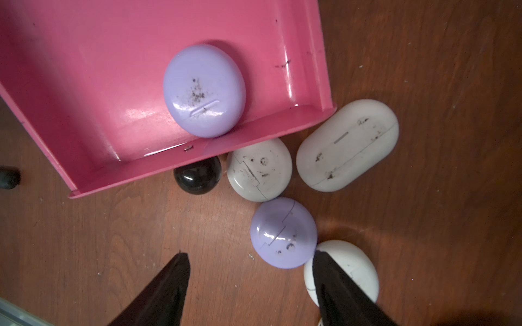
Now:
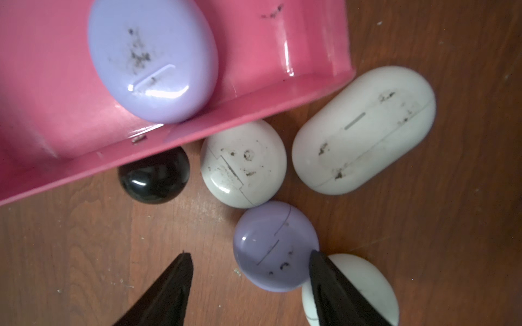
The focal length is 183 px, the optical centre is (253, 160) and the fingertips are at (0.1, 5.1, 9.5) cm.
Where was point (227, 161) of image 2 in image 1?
[247, 165]
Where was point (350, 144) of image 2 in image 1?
[338, 154]
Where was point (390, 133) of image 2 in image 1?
[366, 146]
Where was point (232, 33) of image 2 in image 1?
[255, 76]
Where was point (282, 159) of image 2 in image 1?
[288, 165]
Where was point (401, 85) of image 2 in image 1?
[373, 114]
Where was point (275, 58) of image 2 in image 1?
[285, 93]
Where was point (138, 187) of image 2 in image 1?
[188, 181]
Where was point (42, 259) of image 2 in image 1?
[87, 246]
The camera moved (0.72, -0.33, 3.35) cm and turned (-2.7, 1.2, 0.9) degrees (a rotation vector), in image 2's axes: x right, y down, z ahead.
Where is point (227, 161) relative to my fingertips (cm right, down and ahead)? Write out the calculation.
Match in image 1: (247, 165)
Lens distortion: small
Without the rotation = (247, 165) rotated by (2.7, -1.2, -0.9) degrees = (243, 156)
Parallax in x = 243 − 227 = 16 px
Pixels from centre = 243 − 253 = -10 px
Depth = (focal length × move right − pixels from centre × move ahead) / parallax = (183 × 0.72 − (-10) × 3.35) / 16 = (131.76 − (-33.5)) / 16 = 165.26 / 16 = 10.3 cm
Right of the camera = (x − centre x) × depth / focal length = (227 − 253) × 10.3 / 183 = -1.5 cm
Down from the camera = (y − centre y) × depth / focal length = (161 − 160) × 10.3 / 183 = 0.1 cm
Offset = (right, down, depth) − fingertips = (-1.5, 0.1, 10.3) − (0.1, 5.1, 9.5) = (-1.6, -5.0, 0.8) cm
Is that point where the fingertips would close? no
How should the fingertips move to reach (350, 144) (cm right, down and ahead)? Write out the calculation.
Match in image 1: (338, 154)
Lens distortion: small
Without the rotation = (338, 154) rotated by (2.7, -1.2, -0.9) degrees = (333, 144)
Parallax in x = 333 − 350 = -17 px
Pixels from centre = 333 − 253 = 80 px
Depth = (focal length × move right − pixels from centre × move ahead) / parallax = (183 × 0.72 − 80 × 3.35) / (-17) = (131.76 − 268) / (-17) = -136.24 / (-17) = 8.0 cm
Right of the camera = (x − centre x) × depth / focal length = (350 − 253) × 8.0 / 183 = 4.2 cm
Down from the camera = (y − centre y) × depth / focal length = (144 − 160) × 8.0 / 183 = -0.7 cm
Offset = (right, down, depth) − fingertips = (4.2, -0.7, 8.0) − (0.1, 5.1, 9.5) = (4.1, -5.8, -1.5) cm
Is that point where the fingertips would close? no
